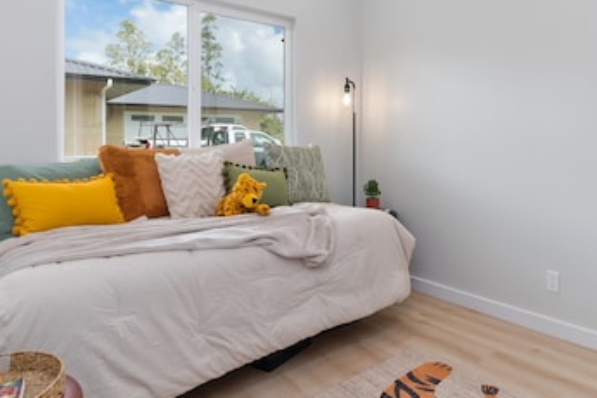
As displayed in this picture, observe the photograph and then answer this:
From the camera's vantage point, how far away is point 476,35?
2.90 m

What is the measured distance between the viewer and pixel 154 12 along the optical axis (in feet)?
10.4

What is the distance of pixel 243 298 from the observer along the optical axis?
2239 mm

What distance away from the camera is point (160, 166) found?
111 inches

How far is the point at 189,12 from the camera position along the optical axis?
3283mm

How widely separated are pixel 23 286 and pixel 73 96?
1548 mm

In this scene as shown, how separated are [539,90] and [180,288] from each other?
223 cm

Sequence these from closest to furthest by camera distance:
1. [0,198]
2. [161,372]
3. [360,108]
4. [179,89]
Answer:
[161,372] → [0,198] → [179,89] → [360,108]

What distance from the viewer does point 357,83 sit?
3968mm

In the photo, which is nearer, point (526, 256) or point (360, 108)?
point (526, 256)

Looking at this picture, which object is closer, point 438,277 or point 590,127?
point 590,127

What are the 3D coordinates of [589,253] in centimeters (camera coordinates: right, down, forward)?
(163, 31, 243)

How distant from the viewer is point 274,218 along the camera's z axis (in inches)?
102

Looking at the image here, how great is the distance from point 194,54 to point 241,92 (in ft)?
1.48

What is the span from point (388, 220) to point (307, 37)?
5.74 ft

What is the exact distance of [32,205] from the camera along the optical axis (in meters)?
2.37

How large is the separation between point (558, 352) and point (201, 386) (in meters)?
1.87

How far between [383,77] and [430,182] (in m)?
1.00

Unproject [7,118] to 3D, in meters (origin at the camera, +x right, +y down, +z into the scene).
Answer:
(-1.51, -0.45, 2.67)

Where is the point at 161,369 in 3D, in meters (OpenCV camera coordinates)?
(-0.51, 0.65, 2.02)

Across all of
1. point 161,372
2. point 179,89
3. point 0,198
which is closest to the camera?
point 161,372

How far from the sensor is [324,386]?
2.31 metres

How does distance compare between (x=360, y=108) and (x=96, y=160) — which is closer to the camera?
(x=96, y=160)
